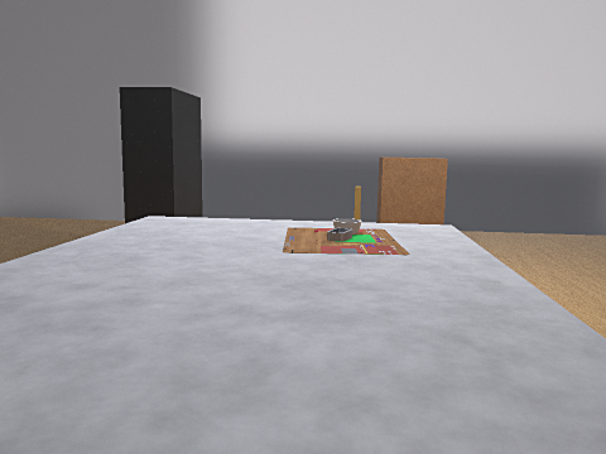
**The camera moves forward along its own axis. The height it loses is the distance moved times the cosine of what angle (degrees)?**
81

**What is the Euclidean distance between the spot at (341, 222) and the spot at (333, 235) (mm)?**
88

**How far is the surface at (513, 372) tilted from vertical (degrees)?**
90

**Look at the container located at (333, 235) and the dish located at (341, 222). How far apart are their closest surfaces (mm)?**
17

